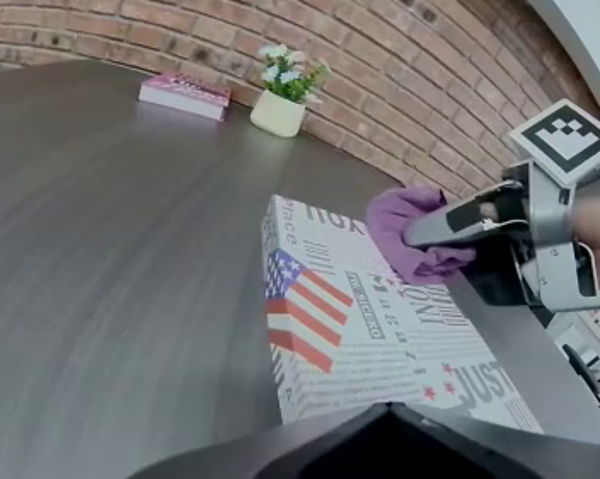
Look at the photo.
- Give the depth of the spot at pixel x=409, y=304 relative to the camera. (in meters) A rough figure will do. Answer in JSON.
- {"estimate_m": 0.18}
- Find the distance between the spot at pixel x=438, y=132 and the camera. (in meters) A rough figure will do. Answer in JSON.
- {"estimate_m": 0.68}
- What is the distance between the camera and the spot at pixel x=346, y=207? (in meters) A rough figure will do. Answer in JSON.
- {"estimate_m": 0.39}
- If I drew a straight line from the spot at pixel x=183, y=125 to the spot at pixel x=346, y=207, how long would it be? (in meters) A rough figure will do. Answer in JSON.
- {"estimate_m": 0.29}
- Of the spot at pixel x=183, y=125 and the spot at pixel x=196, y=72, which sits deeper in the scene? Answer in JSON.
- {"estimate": "spot at pixel x=196, y=72"}
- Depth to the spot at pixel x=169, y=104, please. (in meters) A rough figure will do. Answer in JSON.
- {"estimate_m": 0.46}
